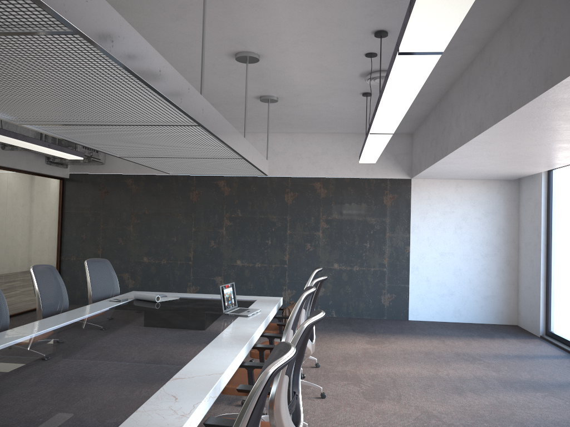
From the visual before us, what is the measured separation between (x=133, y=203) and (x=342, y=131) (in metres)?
4.16

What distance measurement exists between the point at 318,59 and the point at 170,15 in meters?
1.62

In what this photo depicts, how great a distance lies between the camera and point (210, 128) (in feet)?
11.7

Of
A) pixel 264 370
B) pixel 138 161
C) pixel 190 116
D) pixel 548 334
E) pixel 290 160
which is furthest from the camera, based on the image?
pixel 290 160

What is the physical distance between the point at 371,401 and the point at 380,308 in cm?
437

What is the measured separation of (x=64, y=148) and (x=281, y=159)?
13.1 feet

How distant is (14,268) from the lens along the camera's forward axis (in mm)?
8199

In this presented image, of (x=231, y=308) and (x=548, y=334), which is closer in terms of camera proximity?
(x=231, y=308)

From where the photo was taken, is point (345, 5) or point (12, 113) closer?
point (12, 113)

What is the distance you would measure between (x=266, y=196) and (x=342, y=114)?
235 cm

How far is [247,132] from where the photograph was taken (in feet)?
30.2

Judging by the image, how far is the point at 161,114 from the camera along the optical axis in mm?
3175

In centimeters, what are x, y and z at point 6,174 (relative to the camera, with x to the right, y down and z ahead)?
(-448, -62, 794)

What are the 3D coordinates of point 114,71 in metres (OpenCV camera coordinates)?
(-0.79, -0.66, 2.29)

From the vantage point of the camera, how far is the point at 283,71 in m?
5.52

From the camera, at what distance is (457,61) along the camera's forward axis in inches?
198

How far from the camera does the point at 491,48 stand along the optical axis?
4.39 m

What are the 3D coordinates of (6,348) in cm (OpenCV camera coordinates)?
(-187, 91, 332)

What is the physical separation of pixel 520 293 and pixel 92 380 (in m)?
7.77

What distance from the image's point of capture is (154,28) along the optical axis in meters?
4.39

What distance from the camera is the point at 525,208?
8402mm

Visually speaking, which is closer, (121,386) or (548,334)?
(121,386)

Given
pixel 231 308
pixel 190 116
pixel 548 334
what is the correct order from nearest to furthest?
pixel 190 116 < pixel 231 308 < pixel 548 334
